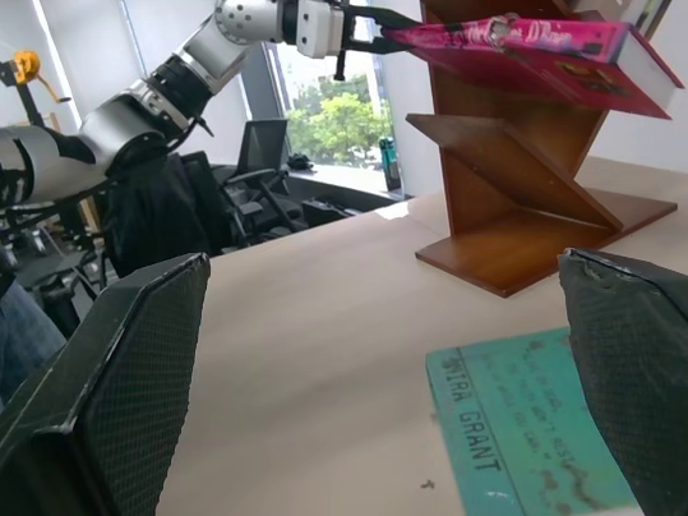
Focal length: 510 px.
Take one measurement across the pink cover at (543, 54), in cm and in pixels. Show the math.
True size ≈ 24.7 cm
Endpoints: (386, 30), (675, 75)
Size in pixels = sqrt((675 - 386)^2 + (75 - 30)^2) = 292 px
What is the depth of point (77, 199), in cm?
46.7
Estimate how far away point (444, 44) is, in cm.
44.6
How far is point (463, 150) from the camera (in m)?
0.59
